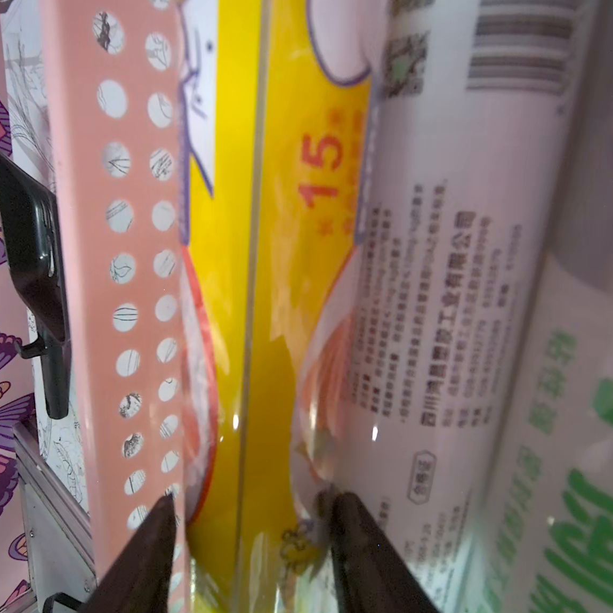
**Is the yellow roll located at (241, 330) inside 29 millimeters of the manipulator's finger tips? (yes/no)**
No

